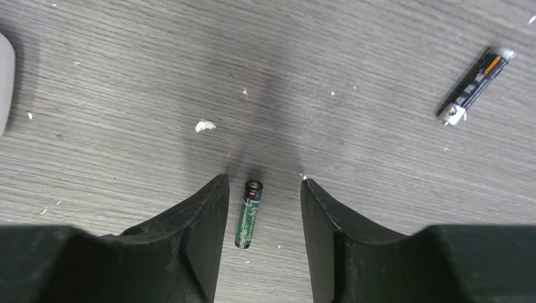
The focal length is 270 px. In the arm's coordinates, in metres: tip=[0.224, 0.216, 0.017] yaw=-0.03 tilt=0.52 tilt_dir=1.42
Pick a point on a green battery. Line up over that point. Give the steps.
Green battery: pixel (253, 185)
Where the gripper would land: (263, 177)
Offset right in the image ≈ -0.005 m
Offset up in the image ≈ -0.002 m
Image right, in the arm's axes = (cos(yaw), sin(yaw)) = (cos(-0.03), sin(-0.03)) = (1.000, -0.030)
Image up, in the arm's axes = (-sin(yaw), cos(yaw)) = (0.030, 1.000)
Move = offset right × image right + offset up × image up = -0.005 × (1.000, -0.030) + (-0.002) × (0.030, 1.000) = (-0.005, -0.002) m
Target = tip + move = (0.224, 0.216) + (-0.005, -0.002) = (0.219, 0.214) m
Distance to move = √((-0.005)² + (-0.002)²) = 0.005 m
Lined up before the move (within 0.02 m)? 0.005 < 0.02, so yes
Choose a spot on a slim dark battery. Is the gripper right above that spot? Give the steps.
Slim dark battery: pixel (499, 56)
Where the gripper would land: (263, 177)
Offset right in the image ≈ 0.117 m
Offset up in the image ≈ 0.067 m
Image right, in the arm's axes = (cos(yaw), sin(yaw)) = (cos(-0.03), sin(-0.03)) = (1.000, -0.030)
Image up, in the arm's axes = (-sin(yaw), cos(yaw)) = (0.030, 1.000)
Move = offset right × image right + offset up × image up = 0.117 × (1.000, -0.030) + 0.067 × (0.030, 1.000) = (0.119, 0.063) m
Target = tip + move = (0.224, 0.216) + (0.119, 0.063) = (0.343, 0.279) m
Distance to move = √(0.119² + 0.063²) = 0.135 m
Lined up (within 0.02 m)? 0.135 ≥ 0.02, so no
